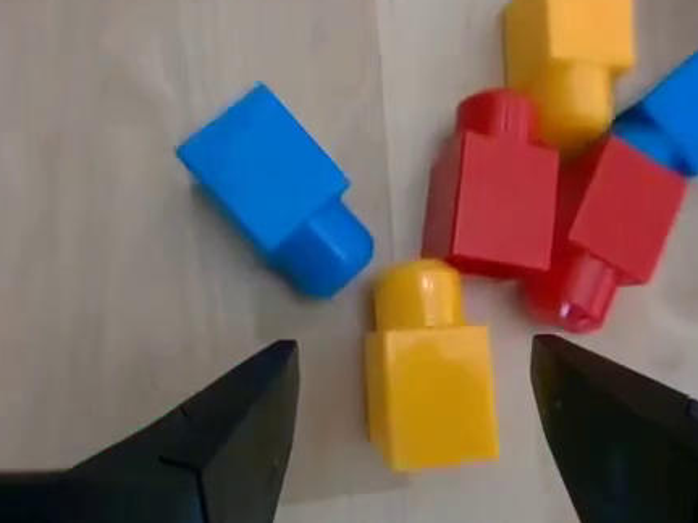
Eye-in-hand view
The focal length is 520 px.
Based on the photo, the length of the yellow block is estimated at 56 mm.
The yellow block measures 38 mm across.
